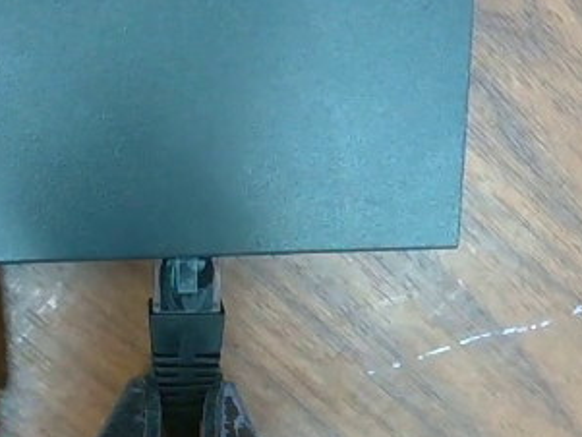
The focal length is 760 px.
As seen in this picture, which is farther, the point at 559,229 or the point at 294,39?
the point at 559,229

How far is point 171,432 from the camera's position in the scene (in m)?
0.127

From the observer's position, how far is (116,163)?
110 mm

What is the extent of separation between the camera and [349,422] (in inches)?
6.10

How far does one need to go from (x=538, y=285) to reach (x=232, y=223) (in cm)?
7.1

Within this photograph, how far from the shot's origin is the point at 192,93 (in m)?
0.111

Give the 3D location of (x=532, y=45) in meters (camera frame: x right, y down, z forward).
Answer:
(0.043, -0.031, 0.148)

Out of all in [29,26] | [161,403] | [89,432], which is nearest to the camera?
[29,26]

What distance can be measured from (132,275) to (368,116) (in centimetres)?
5.5

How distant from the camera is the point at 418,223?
124 millimetres

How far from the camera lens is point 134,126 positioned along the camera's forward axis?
11.0cm

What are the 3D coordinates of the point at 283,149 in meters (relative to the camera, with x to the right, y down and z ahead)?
(-0.001, -0.010, 0.116)

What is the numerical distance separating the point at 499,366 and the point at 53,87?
104 mm

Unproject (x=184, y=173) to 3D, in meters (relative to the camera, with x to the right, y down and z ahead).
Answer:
(-0.016, -0.007, 0.113)

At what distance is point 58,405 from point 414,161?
3.24 inches

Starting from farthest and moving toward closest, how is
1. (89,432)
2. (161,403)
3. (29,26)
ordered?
(89,432) > (161,403) > (29,26)

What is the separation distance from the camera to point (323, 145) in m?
0.117

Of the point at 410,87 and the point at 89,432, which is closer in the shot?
the point at 410,87

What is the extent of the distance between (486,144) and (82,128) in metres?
0.078

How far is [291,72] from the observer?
0.113m

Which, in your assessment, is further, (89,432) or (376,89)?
(89,432)

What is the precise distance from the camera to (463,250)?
0.153 m

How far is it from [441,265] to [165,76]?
70 millimetres
